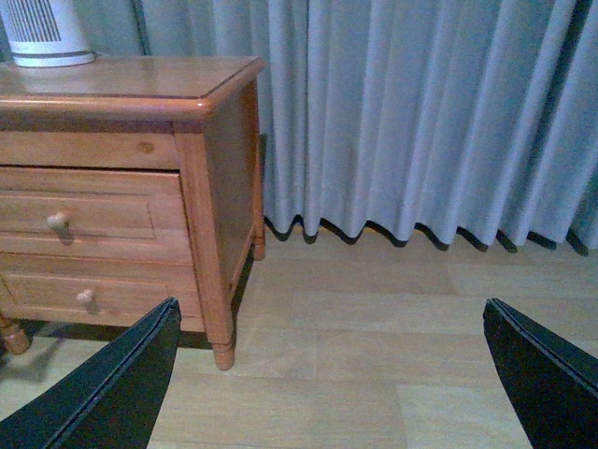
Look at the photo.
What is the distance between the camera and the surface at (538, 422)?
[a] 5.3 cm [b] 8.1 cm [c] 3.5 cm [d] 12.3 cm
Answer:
[b] 8.1 cm
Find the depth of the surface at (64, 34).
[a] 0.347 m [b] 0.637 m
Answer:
[b] 0.637 m
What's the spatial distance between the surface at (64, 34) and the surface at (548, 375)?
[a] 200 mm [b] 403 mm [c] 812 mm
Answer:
[c] 812 mm
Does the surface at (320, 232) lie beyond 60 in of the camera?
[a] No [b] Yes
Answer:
[a] No
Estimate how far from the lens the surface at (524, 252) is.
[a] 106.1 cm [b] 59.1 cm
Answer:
[a] 106.1 cm
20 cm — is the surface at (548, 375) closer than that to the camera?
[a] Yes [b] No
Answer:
[a] Yes
